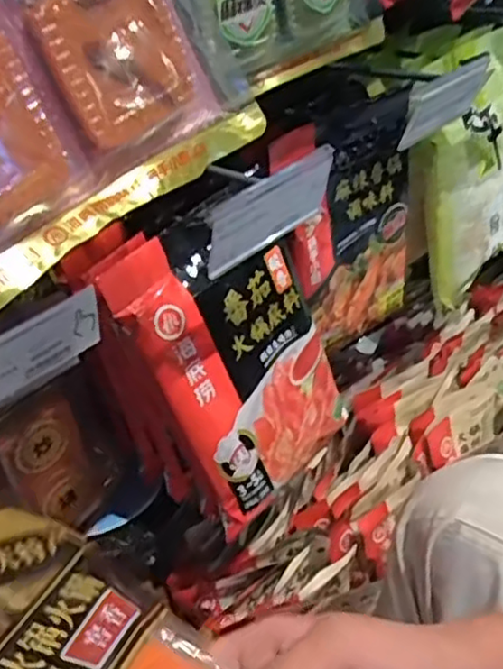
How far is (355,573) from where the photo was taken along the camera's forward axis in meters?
0.678

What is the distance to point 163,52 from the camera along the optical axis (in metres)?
0.276

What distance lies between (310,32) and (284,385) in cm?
24.6

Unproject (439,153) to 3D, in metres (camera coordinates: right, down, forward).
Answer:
(0.172, -0.166, 0.622)

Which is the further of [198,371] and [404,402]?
[404,402]

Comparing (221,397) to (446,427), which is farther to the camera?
(446,427)

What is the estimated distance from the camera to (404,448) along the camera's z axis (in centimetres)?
72.5

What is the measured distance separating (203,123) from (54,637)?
8.88 inches

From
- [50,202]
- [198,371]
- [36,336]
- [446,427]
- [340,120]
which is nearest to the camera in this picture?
[50,202]

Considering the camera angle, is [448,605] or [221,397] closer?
[448,605]

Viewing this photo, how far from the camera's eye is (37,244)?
0.257 m

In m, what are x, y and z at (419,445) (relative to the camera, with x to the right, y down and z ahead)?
(0.178, 0.119, 0.713)

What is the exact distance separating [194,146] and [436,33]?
0.475 metres

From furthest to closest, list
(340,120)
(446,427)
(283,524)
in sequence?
1. (446,427)
2. (283,524)
3. (340,120)

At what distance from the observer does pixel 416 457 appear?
28.13 inches

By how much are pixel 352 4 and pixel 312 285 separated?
0.215 metres

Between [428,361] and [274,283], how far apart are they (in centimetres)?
37.7

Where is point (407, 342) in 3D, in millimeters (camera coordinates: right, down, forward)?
(190, 10, 819)

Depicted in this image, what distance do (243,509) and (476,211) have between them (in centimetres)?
39.2

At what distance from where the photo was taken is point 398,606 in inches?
17.34

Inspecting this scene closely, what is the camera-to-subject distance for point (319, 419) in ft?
1.772

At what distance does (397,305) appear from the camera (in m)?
0.677

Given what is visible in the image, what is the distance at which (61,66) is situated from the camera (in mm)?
252
